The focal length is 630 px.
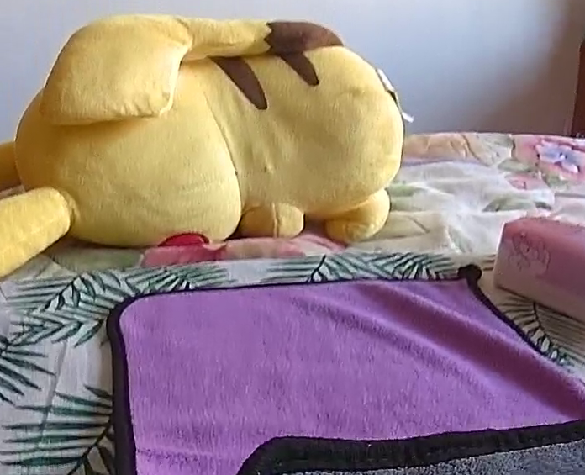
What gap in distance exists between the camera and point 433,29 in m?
1.65

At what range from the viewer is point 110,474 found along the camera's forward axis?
0.26m

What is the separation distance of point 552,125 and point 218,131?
1577 millimetres

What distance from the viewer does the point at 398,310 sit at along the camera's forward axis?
428mm

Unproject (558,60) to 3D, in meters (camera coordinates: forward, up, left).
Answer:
(1.771, 0.583, -0.817)

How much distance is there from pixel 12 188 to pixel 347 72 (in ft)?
1.25

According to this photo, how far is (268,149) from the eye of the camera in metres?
0.59

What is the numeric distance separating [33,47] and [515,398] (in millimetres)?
1424

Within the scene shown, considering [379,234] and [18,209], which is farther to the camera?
[379,234]

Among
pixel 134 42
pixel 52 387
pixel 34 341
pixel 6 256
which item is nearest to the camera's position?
pixel 52 387

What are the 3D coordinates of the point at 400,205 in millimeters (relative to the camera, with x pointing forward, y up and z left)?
(729, 40, -126)

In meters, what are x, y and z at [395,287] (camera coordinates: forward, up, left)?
(0.448, -0.035, -0.074)

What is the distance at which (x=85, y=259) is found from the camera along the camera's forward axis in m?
0.51

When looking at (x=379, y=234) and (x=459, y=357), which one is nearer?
(x=459, y=357)

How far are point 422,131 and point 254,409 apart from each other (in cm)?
154.3

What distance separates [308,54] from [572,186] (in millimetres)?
506

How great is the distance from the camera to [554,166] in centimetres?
94.1

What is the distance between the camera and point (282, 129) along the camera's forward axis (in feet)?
1.94

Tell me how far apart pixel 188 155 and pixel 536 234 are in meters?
0.30

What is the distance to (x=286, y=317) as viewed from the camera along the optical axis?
41.1 centimetres

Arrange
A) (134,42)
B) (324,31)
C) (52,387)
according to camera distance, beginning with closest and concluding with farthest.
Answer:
(52,387) → (134,42) → (324,31)

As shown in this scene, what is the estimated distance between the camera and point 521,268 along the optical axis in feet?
1.58

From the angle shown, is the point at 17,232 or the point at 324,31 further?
the point at 324,31
